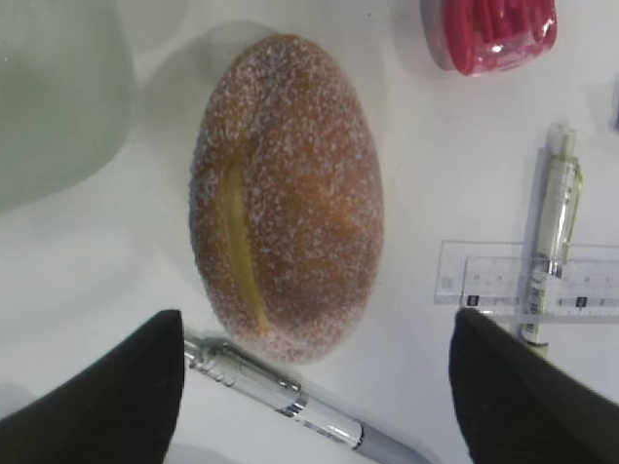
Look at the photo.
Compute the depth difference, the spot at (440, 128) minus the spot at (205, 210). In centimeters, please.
About 5.6cm.
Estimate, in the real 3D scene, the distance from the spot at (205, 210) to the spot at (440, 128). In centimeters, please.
About 10.5cm, straight-line.
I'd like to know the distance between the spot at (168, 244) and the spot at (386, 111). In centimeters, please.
About 10.0cm apart.
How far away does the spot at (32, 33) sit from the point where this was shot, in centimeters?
Its depth is about 16.2cm.
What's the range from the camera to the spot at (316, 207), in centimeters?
Depth: 12.9cm.
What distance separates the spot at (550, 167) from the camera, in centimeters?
About 19.9cm from the camera.
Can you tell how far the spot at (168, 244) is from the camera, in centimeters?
Roughly 19.0cm from the viewpoint.
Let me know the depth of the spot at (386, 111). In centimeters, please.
Roughly 18.6cm.
